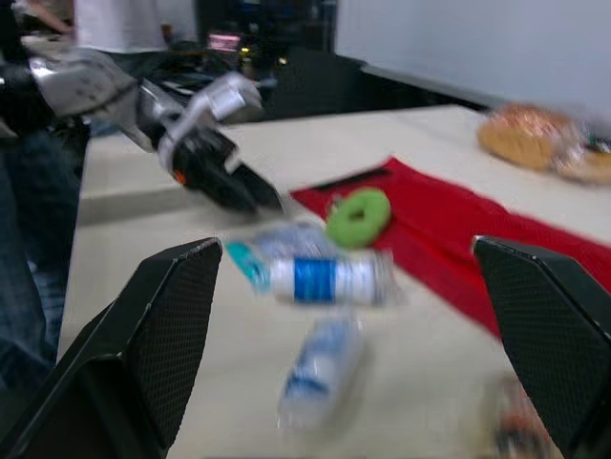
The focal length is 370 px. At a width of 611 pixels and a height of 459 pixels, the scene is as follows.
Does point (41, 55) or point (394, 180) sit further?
point (394, 180)

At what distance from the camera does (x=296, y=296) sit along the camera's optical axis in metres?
0.300

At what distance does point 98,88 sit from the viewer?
1.110 feet

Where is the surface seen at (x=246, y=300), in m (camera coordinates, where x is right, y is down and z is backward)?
(-0.048, 0.057, -0.303)

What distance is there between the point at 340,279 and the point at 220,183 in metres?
0.147

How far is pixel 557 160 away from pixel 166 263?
2.110ft

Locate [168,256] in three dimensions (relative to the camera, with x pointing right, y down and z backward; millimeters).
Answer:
(-29, 6, -80)

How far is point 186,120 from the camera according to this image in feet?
1.146

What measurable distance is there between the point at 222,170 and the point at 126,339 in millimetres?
312

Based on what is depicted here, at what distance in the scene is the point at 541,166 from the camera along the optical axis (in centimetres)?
57.8

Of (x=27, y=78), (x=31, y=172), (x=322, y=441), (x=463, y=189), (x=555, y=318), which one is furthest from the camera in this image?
(x=31, y=172)

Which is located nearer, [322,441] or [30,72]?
[322,441]

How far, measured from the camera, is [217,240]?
10.5cm

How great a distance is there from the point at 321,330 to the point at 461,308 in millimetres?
129

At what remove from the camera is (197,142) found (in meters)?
0.345

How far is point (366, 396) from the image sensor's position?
0.758 feet

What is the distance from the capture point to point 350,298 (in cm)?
30.1

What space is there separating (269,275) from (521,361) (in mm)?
261

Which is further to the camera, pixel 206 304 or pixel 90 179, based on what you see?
pixel 90 179

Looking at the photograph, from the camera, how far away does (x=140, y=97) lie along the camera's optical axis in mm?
368

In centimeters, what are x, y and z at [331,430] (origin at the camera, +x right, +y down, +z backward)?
(1.4, 11.3, -21.0)

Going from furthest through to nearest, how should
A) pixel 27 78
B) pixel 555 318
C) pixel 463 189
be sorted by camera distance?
pixel 463 189
pixel 27 78
pixel 555 318

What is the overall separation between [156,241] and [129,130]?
0.115 metres
